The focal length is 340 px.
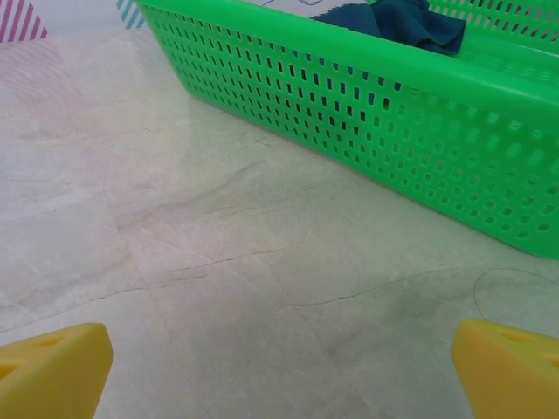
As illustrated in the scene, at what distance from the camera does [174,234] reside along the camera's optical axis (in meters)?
0.197

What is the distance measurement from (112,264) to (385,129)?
158mm

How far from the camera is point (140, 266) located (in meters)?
0.185

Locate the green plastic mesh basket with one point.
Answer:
(367, 113)

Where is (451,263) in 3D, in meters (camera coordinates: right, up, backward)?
(0.089, -0.027, -0.173)

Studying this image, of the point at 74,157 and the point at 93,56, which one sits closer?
the point at 74,157

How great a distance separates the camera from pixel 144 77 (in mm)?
313

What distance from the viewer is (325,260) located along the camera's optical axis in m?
0.179

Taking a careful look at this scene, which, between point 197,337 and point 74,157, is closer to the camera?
point 197,337

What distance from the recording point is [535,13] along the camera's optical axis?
27.0 cm

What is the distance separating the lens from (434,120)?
0.138m

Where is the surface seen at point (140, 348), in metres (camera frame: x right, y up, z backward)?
(-0.062, -0.063, -0.156)

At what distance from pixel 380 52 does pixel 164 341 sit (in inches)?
5.97

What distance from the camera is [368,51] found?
126mm

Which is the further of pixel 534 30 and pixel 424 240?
pixel 534 30

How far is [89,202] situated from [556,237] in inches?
9.90

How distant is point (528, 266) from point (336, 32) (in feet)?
0.476

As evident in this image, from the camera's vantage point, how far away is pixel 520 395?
0.227ft
